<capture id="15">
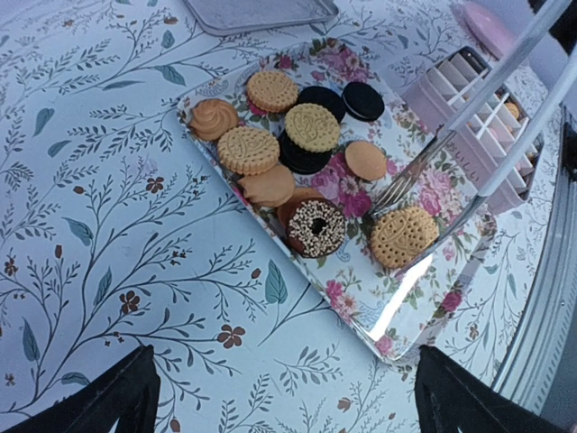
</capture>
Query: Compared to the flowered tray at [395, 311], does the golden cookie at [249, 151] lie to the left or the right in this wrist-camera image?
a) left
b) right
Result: a)
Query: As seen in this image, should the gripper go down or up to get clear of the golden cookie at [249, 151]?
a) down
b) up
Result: a)
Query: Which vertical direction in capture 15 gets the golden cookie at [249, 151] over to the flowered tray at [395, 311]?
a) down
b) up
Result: a)
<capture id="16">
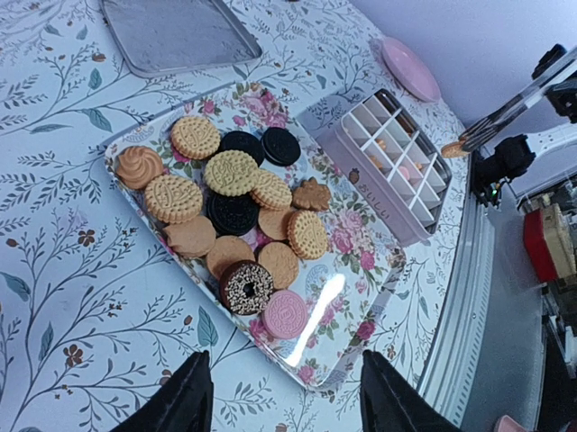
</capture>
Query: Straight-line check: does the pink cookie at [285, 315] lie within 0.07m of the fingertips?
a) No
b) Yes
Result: a)
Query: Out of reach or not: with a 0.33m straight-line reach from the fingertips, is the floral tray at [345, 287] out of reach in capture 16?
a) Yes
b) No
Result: b)
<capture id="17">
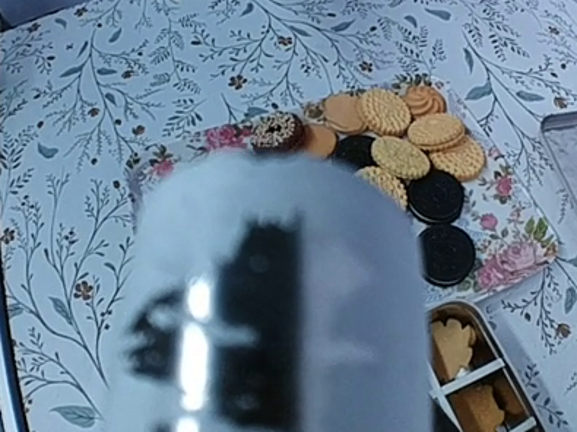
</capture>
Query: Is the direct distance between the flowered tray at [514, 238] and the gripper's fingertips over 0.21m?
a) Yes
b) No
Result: a)
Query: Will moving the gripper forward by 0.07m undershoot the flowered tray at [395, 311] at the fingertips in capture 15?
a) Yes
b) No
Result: a)
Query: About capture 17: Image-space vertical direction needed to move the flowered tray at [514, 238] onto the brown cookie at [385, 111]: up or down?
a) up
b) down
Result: a)
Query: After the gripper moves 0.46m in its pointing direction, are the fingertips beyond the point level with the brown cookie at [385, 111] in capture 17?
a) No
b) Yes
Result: b)
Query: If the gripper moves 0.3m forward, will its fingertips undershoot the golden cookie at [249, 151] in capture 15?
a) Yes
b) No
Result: b)
